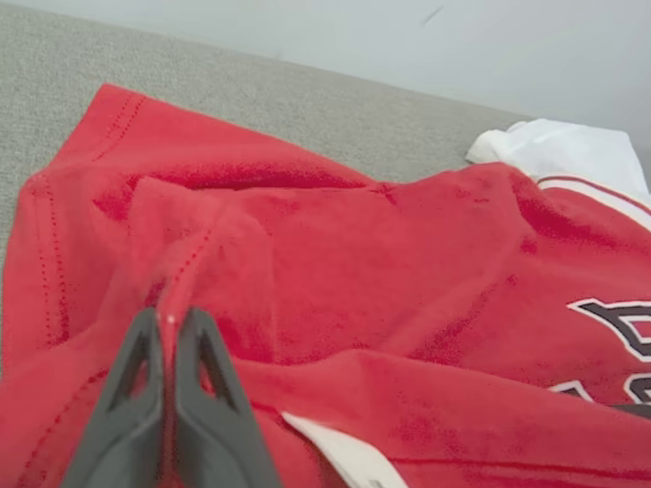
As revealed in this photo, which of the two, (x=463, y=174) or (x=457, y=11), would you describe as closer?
(x=463, y=174)

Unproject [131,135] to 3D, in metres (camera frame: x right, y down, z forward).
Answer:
(-0.069, -0.040, 0.198)

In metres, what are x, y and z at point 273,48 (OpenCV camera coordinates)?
(-0.046, -0.169, 0.503)

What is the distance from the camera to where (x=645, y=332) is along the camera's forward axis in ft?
0.748

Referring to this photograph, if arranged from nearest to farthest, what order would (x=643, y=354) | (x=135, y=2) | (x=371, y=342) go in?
(x=371, y=342), (x=643, y=354), (x=135, y=2)

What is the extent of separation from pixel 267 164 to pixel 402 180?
0.273 ft

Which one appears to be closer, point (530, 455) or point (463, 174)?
point (530, 455)

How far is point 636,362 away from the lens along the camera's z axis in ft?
0.720

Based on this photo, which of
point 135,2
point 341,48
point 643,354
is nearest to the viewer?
point 643,354

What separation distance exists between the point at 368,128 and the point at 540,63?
371mm

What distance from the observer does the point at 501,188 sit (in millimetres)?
238

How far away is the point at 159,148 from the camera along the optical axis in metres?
0.195

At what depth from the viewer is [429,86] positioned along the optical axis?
0.589m

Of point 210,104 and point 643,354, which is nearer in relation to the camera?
point 643,354

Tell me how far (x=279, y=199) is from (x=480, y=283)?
7.0cm

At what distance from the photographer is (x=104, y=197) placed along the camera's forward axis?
0.158 m

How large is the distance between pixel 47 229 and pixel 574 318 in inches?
6.88

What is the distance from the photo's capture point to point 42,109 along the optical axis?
199mm

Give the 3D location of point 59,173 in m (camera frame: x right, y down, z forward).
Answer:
(-0.082, -0.023, 0.166)

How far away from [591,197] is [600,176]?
4.5 cm

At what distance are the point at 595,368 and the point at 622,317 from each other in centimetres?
2.6

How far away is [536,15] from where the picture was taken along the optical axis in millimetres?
570

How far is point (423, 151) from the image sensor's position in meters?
0.308
